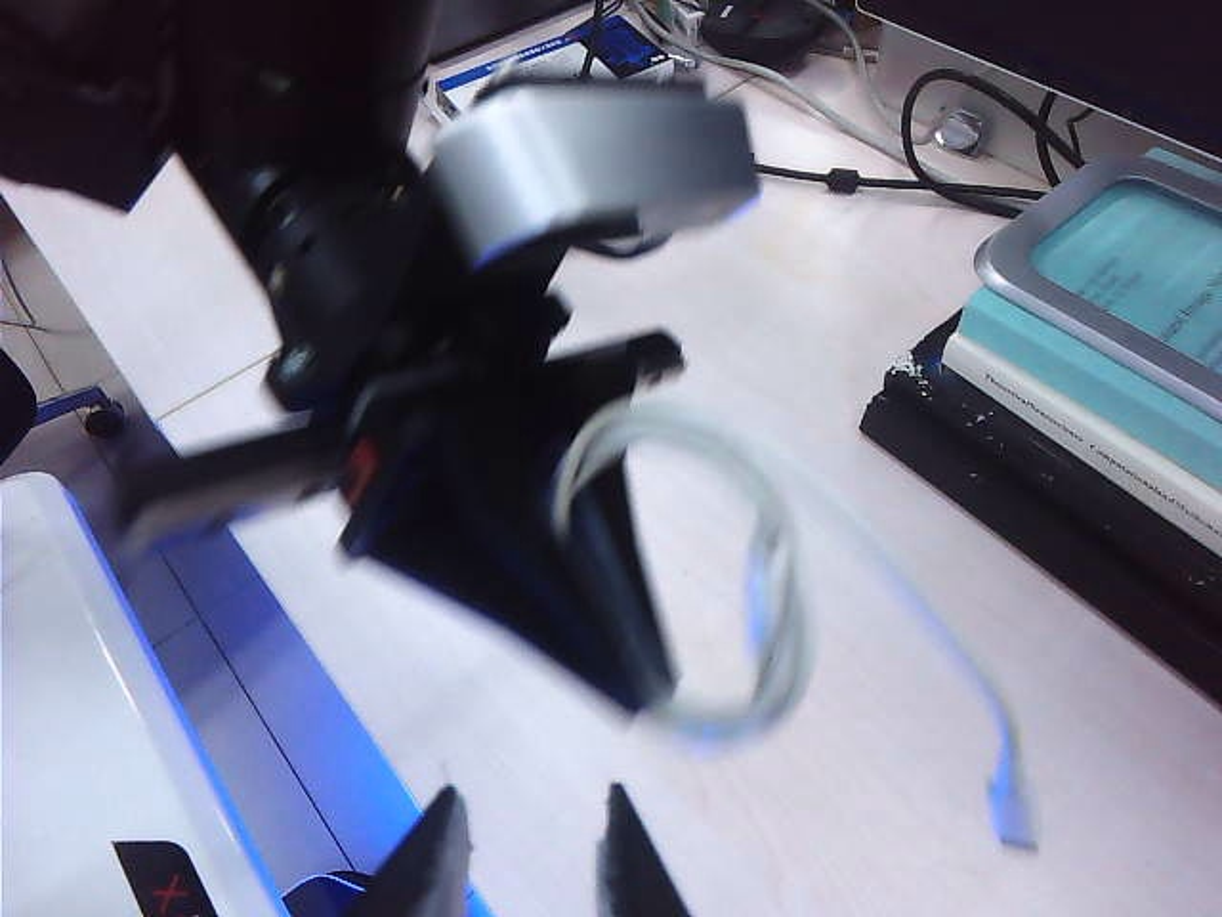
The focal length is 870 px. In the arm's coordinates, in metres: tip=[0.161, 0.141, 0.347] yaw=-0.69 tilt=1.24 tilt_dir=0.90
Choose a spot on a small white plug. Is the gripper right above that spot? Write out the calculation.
Small white plug: pixel (1011, 805)
Where the gripper would land: below the picture
Gap right in the picture ≈ 0.164 m
Gap up in the picture ≈ 0.100 m
Picture right, in the arm's axes = (cos(yaw), sin(yaw)) = (cos(-0.69), sin(-0.69)) = (0.771, -0.637)
Picture up, in the arm's axes = (-sin(yaw), cos(yaw)) = (0.637, 0.771)
Move = gap right * picture right + gap up * picture up = 0.164 * (0.771, -0.637) + 0.100 * (0.637, 0.771) = (0.190, -0.027) m
New position = tip + move = (0.161, 0.141) + (0.190, -0.027) = (0.351, 0.114) m
Length of the move = sqrt(0.190^2 + (-0.027)^2) = 0.192 m
Lined up (within 0.02 m)? 0.192 >= 0.02, so no
